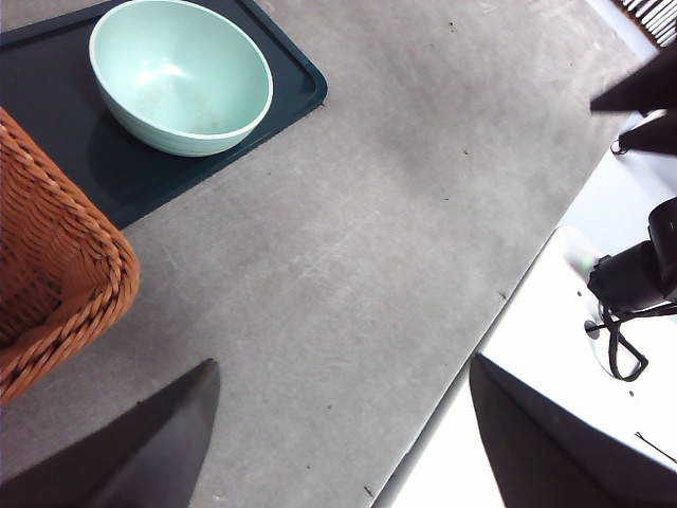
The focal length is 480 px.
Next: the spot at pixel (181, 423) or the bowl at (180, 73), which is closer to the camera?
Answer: spot at pixel (181, 423)
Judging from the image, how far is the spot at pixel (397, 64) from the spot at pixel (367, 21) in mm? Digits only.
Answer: 60
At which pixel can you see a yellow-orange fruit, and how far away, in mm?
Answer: Not found.
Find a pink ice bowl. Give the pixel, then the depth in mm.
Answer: Not found.
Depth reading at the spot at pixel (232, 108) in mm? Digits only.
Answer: 387
